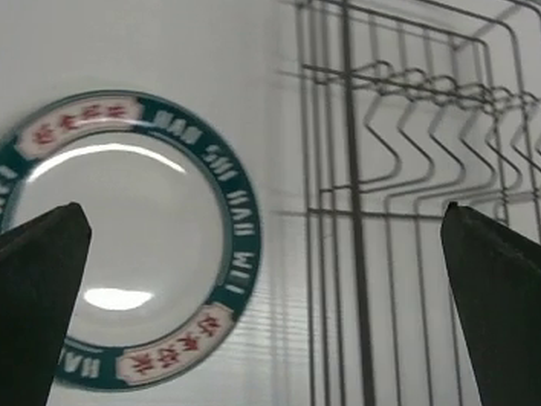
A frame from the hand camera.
1. What's the z-distance of point x=179, y=324 from the camera?
a: 0.383 m
b: 1.454 m
c: 0.197 m
d: 0.746 m
a: 0.383 m
2. Which of these two is further from the camera: point x=537, y=251, point x=447, y=92?
a: point x=447, y=92
b: point x=537, y=251
a: point x=447, y=92
3. Measure the straight-line distance from point x=379, y=380 to point x=447, y=92.
a: 0.254 m
b: 0.365 m
a: 0.254 m
